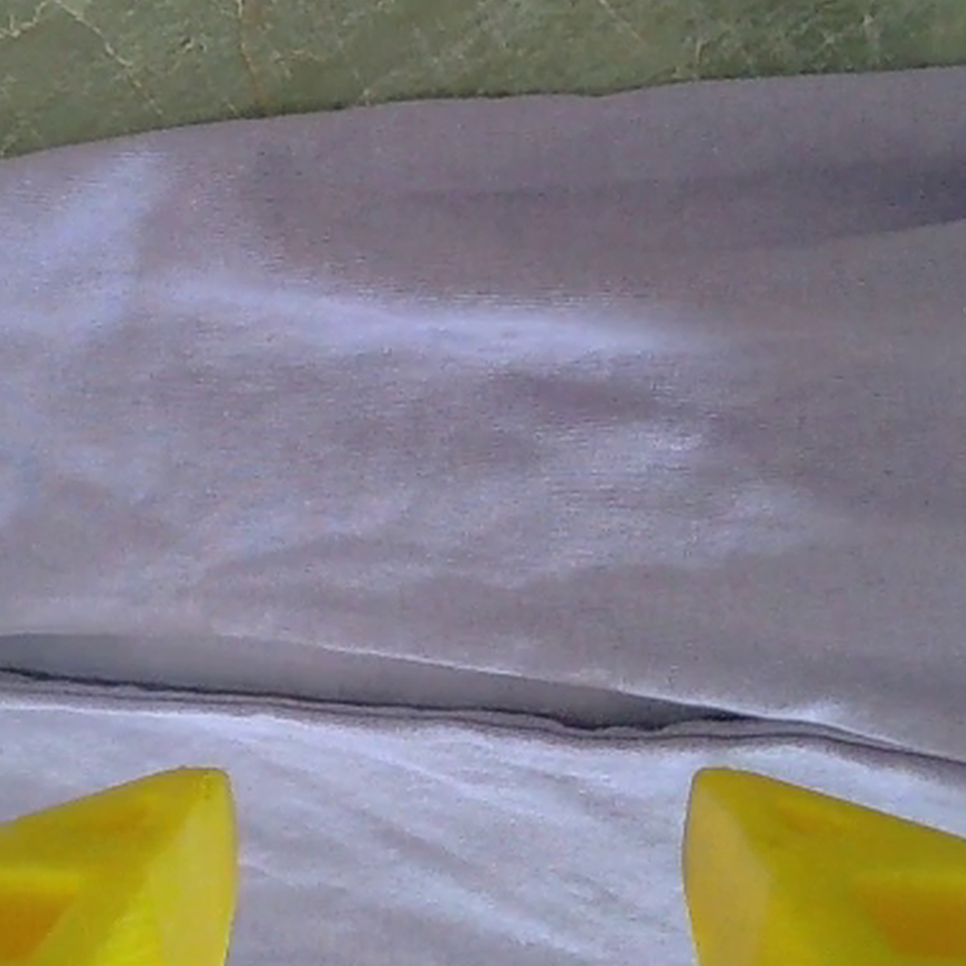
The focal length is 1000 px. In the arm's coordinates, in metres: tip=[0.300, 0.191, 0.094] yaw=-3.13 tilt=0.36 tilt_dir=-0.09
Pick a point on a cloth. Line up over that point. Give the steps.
Cloth: pixel (456, 474)
Where the gripper would land: (627, 479)
Offset right in the image ≈ -0.028 m
Offset up in the image ≈ -0.004 m
Image right, in the arm's axes = (cos(yaw), sin(yaw)) = (cos(-3.13), sin(-3.13)) = (-1.000, -0.012)
Image up, in the arm's axes = (-sin(yaw), cos(yaw)) = (0.012, -1.000)
Move = offset right * image right + offset up * image up = -0.028 * (-1.000, -0.012) + (-0.004) * (0.012, -1.000) = (0.028, 0.004) m
Target = tip + move = (0.300, 0.191) + (0.028, 0.004) = (0.328, 0.195) m
Length of the move = sqrt(0.028^2 + 0.004^2) = 0.028 m
Lined up to begin with (within 0.02 m)? 0.028 >= 0.02, so no
